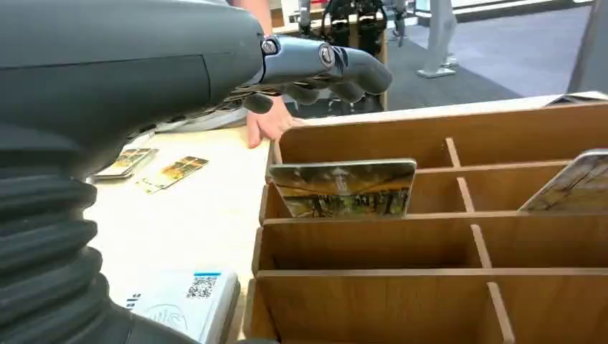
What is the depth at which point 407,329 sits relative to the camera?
0.390ft

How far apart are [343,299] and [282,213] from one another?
1.85 inches

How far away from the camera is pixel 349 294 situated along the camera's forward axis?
11.3 centimetres

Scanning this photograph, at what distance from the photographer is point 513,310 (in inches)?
4.18

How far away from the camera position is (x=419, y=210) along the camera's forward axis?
0.443 ft

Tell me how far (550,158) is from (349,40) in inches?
64.65

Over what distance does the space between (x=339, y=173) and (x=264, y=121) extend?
0.352 m

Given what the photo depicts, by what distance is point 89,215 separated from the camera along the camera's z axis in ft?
1.032

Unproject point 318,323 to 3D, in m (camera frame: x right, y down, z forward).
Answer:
(0.006, 0.060, 0.124)

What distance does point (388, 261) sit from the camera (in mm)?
127

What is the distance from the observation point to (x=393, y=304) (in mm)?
112

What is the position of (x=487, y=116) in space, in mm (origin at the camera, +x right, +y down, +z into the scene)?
(79, -25, 132)

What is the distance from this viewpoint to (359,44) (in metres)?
1.635

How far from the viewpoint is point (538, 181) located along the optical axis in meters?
0.120

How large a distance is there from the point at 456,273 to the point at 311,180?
5.6cm

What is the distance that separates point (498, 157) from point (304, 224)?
93 mm

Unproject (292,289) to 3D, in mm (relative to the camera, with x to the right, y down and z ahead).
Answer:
(-4, 42, 115)

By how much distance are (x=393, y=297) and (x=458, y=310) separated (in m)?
0.023
